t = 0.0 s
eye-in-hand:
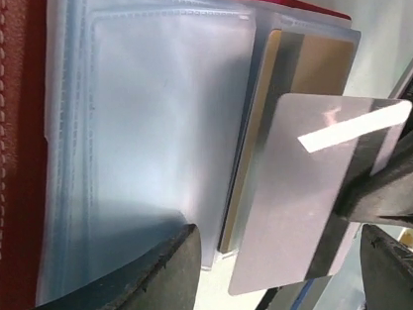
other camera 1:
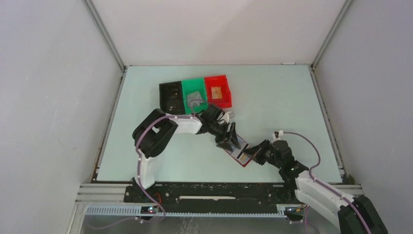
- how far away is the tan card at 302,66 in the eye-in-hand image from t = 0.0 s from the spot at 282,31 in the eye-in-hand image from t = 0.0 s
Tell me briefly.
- They're about 2.0 centimeters apart.
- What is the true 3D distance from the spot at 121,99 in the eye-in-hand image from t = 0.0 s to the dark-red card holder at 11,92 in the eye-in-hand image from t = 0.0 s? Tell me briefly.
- About 2.1 centimeters, straight-line.
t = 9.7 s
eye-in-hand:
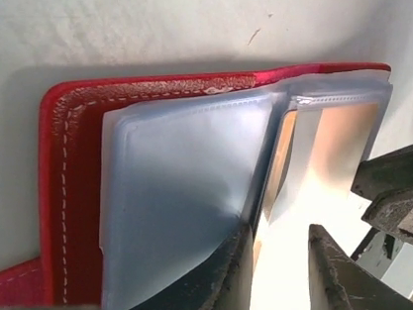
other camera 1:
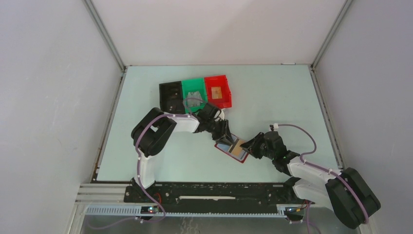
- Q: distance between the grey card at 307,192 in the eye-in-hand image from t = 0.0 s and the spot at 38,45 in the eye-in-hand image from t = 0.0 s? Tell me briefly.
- Roughly 9.6 centimeters in a straight line.
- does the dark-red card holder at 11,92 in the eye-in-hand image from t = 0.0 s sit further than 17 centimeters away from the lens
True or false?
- false
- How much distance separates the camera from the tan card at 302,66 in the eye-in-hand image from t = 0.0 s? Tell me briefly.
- 14.9 centimeters from the camera.
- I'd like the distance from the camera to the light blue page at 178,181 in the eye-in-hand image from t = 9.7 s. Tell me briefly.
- I'd estimate 11.5 centimeters.
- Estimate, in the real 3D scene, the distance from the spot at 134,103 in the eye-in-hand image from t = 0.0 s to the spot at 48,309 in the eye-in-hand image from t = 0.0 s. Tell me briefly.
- About 4.7 centimeters, straight-line.
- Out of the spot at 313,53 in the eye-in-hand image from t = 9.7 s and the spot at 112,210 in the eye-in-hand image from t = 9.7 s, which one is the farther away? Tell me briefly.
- That would be the spot at 313,53 in the eye-in-hand image from t = 9.7 s.
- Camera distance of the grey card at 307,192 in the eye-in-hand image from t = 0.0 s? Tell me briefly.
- It's 14.8 centimeters away.
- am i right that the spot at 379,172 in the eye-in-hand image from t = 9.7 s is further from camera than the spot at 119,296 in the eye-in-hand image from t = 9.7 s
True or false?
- true
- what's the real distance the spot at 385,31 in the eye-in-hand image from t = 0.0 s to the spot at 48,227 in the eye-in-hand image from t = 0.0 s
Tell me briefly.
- That's roughly 23.1 centimeters.
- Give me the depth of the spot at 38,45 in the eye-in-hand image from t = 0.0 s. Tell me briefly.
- The spot at 38,45 in the eye-in-hand image from t = 0.0 s sits about 8.8 centimeters away.
